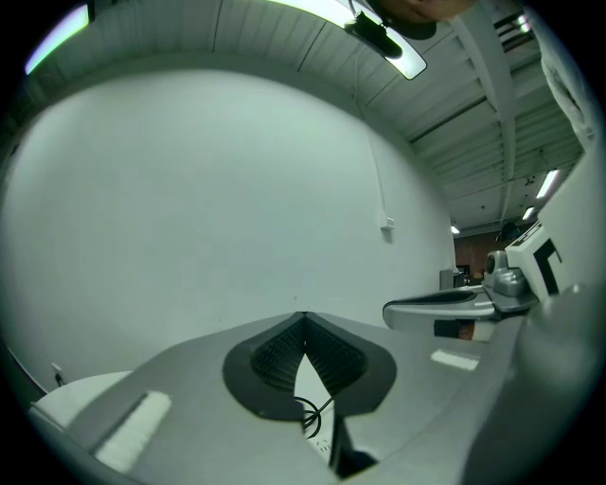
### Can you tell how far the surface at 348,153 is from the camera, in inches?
27.3 in

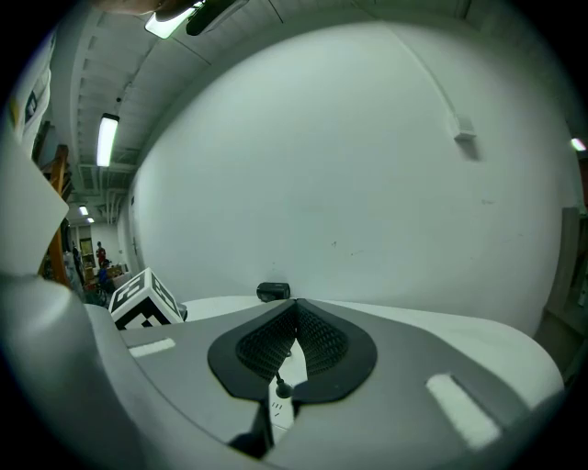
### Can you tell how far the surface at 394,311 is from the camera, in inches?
13.1 in

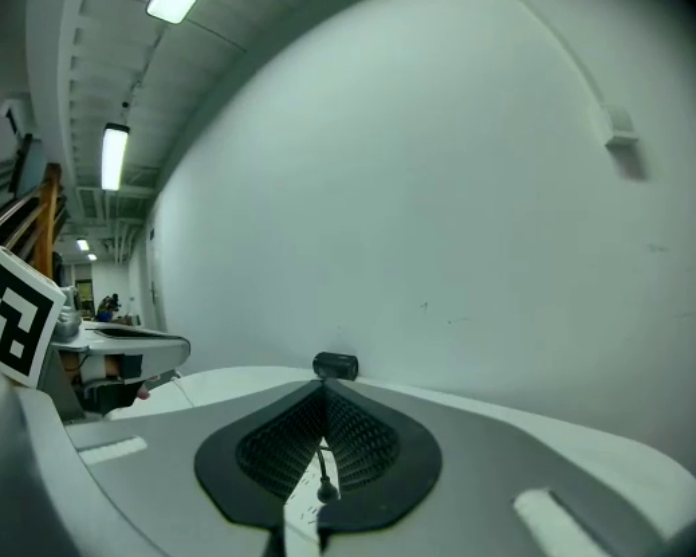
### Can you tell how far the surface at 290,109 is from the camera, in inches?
24.2 in

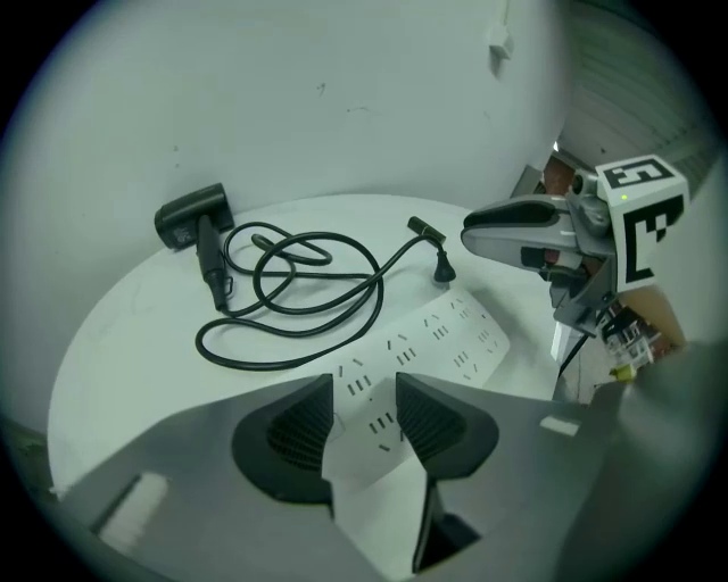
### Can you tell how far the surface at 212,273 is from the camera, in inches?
5.9 in

